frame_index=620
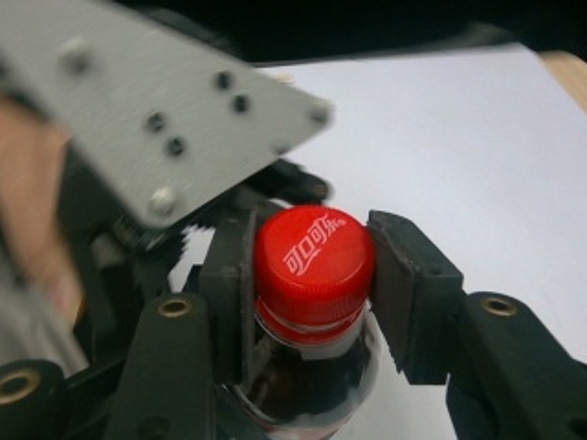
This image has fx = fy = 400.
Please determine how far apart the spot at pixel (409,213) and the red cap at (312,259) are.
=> My estimate is 31.2 centimeters.
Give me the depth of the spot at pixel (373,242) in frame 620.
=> Maybe 9.9 centimeters.
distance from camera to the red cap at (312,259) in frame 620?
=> Somewhere near 9.1 centimeters.
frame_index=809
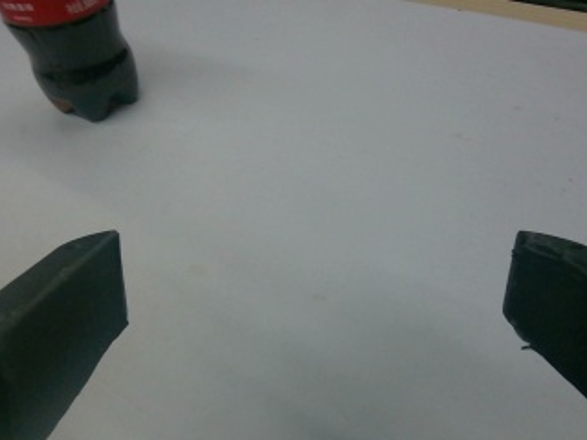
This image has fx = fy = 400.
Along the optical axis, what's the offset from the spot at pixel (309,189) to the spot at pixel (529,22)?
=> 11.1 centimeters farther.
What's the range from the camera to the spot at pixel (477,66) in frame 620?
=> 52.3 centimeters, roughly.
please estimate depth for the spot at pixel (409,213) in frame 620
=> It's 38.4 centimeters away.
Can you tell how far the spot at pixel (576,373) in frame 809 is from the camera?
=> It's 7.7 centimeters away.
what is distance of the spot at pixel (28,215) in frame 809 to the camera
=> The camera is 21.1 centimeters from the spot at pixel (28,215) in frame 809.
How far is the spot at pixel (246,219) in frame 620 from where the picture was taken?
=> 10.2 centimeters.
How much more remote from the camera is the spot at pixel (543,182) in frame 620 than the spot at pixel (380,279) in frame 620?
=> That's about 32.7 centimeters.
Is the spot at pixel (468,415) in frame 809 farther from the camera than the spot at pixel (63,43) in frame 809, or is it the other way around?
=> It would be the spot at pixel (63,43) in frame 809.
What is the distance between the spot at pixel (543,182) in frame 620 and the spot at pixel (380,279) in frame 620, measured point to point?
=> The distance is about 40.8 centimeters.
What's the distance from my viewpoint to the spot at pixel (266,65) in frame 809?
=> Roughly 30.0 centimeters from the viewpoint.
